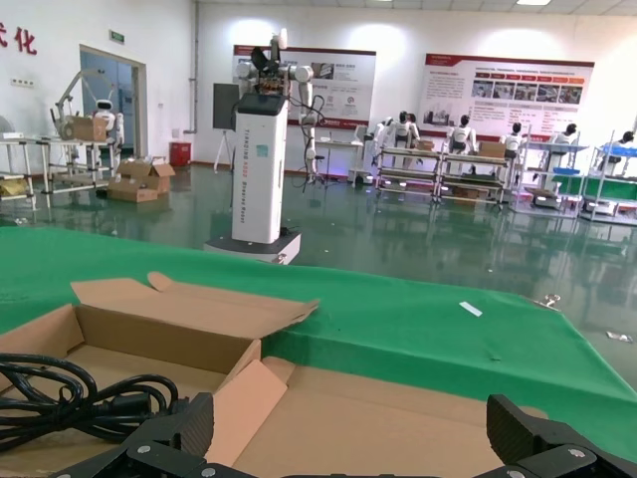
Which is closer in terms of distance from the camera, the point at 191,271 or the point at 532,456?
the point at 532,456

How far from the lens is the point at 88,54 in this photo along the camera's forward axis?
5307 millimetres

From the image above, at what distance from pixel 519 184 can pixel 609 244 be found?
164.3 cm

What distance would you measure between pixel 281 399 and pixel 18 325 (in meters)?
0.38

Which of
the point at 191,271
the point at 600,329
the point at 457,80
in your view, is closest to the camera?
the point at 191,271

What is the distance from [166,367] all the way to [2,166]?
16.717 ft

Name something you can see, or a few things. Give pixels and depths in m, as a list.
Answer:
- lid [398,417]: 0.402 m

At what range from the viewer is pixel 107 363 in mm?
456

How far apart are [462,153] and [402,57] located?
183.5cm

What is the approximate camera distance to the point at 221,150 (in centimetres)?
688.4

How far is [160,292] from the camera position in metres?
0.65

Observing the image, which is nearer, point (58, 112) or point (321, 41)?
point (58, 112)

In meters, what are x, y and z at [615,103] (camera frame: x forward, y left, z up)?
(5.714, -4.372, 2.052)

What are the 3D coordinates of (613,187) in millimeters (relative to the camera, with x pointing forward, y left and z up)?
(5234, -3977, 730)

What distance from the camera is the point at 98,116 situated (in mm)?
4841

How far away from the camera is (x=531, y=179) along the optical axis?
585.1 cm

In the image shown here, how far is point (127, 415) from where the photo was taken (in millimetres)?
342

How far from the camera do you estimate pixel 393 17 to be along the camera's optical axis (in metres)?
6.04
